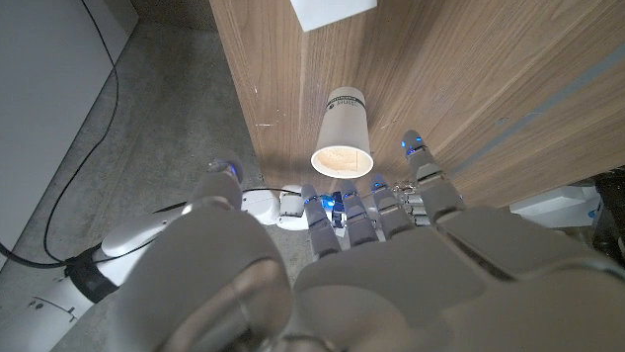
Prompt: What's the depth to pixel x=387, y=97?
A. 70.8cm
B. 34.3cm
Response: B

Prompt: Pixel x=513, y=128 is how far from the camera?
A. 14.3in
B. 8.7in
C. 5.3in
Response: A

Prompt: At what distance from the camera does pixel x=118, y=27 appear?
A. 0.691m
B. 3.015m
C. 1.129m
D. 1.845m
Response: C

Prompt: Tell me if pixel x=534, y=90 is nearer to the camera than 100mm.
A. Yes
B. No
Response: B

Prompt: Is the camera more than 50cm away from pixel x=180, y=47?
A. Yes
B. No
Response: A

